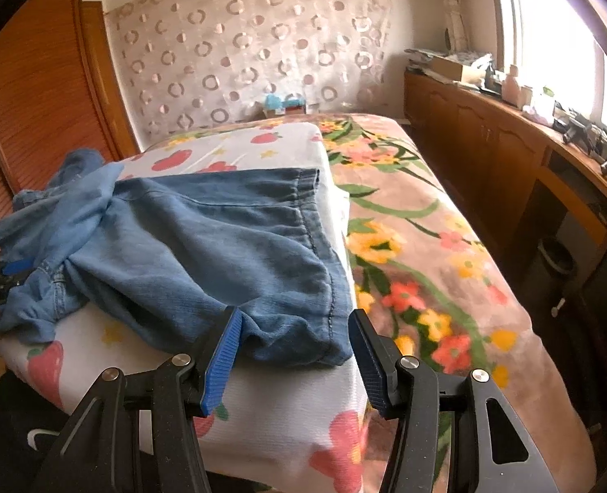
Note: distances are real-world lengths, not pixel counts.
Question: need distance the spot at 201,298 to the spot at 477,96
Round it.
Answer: about 144 centimeters

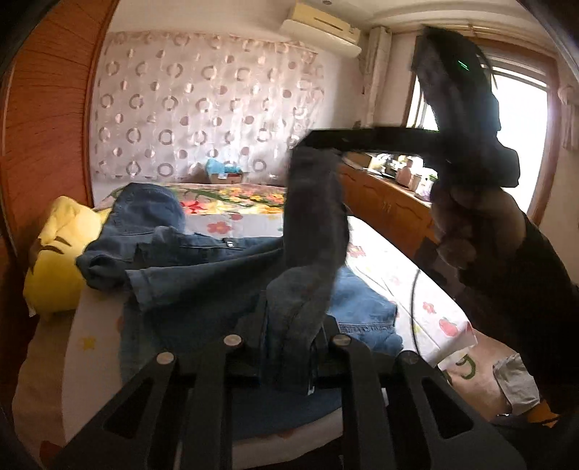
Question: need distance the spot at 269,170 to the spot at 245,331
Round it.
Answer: about 223 centimeters

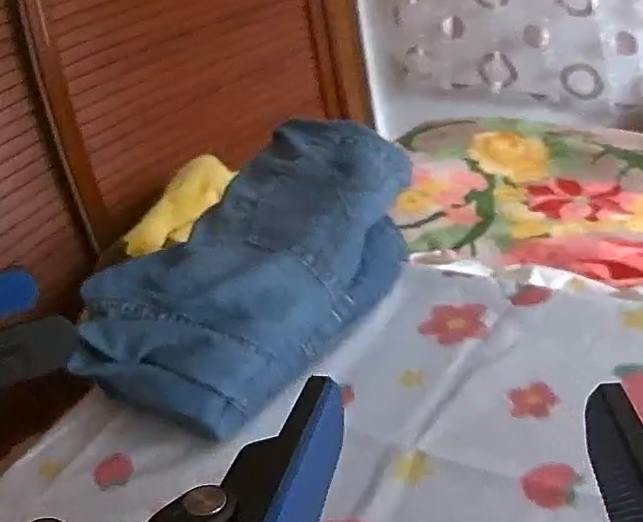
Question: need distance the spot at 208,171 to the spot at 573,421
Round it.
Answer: about 62 centimeters

